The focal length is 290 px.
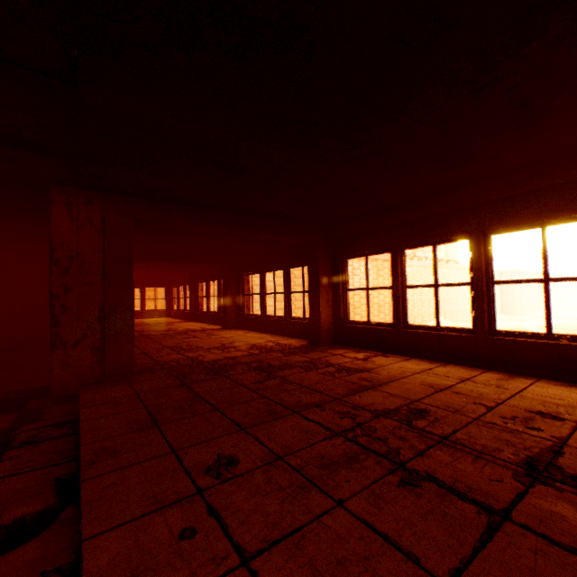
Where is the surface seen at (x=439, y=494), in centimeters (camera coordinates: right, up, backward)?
(82, -112, -157)

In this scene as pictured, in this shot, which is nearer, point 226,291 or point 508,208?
point 508,208

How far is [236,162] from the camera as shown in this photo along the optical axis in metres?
3.30

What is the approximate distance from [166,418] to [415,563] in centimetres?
223

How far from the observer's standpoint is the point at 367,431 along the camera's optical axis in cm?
232

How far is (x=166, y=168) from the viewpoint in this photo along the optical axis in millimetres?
3387

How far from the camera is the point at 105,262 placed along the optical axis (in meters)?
4.09

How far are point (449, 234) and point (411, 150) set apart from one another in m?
2.05

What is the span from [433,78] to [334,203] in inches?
109

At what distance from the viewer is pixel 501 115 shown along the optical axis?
8.40 ft

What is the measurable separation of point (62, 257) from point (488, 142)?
5.26 meters

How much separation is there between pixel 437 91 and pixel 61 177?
4.19 metres

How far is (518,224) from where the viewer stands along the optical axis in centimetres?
390

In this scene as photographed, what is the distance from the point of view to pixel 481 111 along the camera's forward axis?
2.49 meters

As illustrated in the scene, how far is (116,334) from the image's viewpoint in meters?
4.14

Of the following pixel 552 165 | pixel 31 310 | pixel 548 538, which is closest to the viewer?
pixel 548 538

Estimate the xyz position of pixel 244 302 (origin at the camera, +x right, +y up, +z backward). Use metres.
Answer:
(-1.60, -0.51, -10.58)

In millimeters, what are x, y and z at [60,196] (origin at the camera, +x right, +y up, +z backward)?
(-3019, 1226, -3826)

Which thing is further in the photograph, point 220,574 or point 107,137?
point 107,137

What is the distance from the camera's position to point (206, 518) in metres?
1.44

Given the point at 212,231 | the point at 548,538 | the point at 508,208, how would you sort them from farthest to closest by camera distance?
the point at 212,231
the point at 508,208
the point at 548,538

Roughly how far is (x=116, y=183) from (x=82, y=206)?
0.65m
